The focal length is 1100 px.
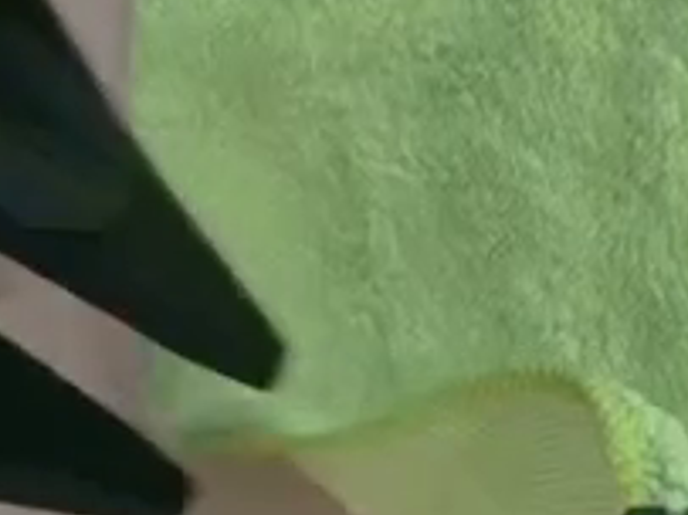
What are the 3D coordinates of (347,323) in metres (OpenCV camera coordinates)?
(0.001, 0.013, 0.210)

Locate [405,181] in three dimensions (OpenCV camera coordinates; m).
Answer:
(0.012, -0.014, 0.207)

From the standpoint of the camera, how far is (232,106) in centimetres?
23.4

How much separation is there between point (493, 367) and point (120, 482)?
63 millimetres

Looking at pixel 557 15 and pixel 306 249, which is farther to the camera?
pixel 306 249

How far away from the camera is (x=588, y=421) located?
173 mm

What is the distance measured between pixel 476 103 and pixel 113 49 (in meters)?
0.105

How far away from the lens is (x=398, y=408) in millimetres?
200

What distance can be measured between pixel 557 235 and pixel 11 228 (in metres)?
0.085

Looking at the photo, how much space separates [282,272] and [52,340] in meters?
0.084

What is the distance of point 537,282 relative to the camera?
18.8 centimetres

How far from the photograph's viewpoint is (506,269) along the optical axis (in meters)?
0.192

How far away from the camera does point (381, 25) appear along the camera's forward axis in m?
0.215

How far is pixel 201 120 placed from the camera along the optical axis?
0.238 meters

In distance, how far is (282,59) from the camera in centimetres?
22.8

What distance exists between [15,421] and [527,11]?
0.107 m

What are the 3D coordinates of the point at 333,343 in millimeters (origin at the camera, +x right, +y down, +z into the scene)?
(-1, 16, 211)

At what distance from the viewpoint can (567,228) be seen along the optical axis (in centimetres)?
18.6

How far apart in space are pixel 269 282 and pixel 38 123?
0.062 metres
